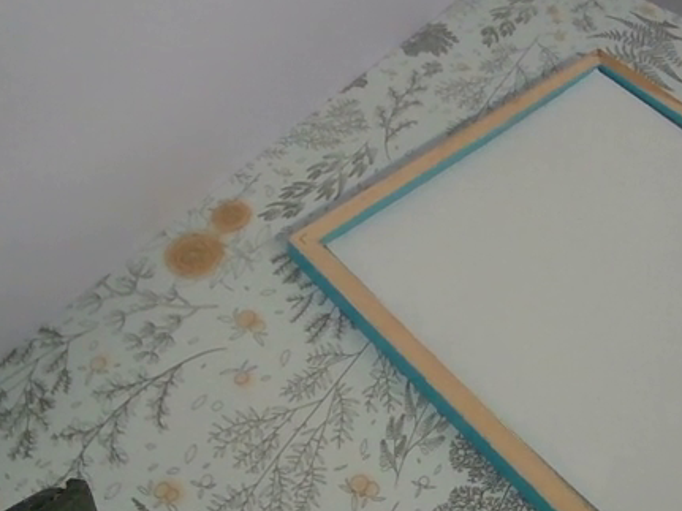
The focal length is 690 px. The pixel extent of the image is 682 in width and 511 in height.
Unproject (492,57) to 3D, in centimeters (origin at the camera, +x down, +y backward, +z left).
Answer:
(-17.7, -60.9, -13.7)

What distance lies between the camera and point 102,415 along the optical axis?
1.355 ft

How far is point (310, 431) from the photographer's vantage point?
404 millimetres

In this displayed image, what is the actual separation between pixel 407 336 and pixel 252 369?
0.098 m

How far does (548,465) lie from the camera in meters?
0.376

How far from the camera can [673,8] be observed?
2.317 ft

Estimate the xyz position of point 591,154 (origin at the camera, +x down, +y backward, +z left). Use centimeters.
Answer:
(-8.1, -53.8, -20.2)

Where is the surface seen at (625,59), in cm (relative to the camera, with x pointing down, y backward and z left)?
(-18.0, -61.0, -26.2)

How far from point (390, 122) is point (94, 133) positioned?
24.4 cm

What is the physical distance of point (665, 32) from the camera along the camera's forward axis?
63.4 cm

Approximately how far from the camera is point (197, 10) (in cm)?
40.7

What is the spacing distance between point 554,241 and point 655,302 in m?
0.082

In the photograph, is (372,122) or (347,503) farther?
(372,122)

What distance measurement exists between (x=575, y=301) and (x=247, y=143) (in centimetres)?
26.3

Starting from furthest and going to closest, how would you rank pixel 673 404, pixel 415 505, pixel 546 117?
pixel 546 117 > pixel 673 404 > pixel 415 505

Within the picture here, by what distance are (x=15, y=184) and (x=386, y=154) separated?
267 mm

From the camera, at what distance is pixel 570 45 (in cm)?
62.2

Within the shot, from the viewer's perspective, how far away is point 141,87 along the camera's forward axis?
0.407 m

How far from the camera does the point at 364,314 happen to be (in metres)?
0.431

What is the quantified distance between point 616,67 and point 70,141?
1.455ft

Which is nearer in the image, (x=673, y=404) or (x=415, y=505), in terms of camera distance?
(x=415, y=505)

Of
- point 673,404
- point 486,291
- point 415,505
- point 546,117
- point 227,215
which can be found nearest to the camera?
point 415,505

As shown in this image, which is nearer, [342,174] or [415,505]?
[415,505]
